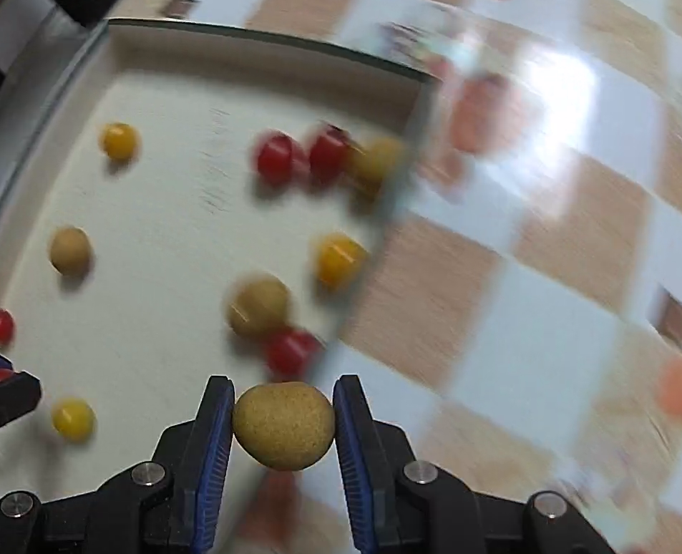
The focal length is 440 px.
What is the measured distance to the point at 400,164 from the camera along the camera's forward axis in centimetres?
16.3

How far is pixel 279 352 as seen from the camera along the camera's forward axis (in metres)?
0.17

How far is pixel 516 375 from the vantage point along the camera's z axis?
171 mm

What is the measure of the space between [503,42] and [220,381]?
0.711 ft

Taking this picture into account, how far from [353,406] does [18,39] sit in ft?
5.15

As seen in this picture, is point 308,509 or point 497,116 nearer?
point 308,509

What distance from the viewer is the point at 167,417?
7.37 inches

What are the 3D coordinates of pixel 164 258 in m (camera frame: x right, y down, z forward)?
(-0.086, -0.009, 0.203)

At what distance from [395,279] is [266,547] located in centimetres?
13.5

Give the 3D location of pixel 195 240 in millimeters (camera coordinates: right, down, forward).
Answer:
(-69, -17, 202)

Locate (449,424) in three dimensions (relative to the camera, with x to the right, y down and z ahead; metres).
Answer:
(0.046, 0.060, 0.172)

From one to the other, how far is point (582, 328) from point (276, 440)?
139 mm

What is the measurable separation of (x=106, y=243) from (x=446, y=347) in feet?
0.58

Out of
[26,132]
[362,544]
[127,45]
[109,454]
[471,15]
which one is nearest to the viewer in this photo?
[362,544]

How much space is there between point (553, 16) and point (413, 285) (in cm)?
18.1

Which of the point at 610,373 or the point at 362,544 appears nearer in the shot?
the point at 362,544

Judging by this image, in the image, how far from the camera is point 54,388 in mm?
200

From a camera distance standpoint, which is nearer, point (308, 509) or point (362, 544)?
point (362, 544)

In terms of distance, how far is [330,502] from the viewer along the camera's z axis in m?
0.17

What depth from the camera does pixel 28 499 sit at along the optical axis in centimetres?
5.9

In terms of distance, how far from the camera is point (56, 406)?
17.9 centimetres

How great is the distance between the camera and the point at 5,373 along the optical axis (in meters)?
0.16

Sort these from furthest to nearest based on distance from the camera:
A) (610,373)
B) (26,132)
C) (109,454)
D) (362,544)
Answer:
1. (26,132)
2. (109,454)
3. (610,373)
4. (362,544)
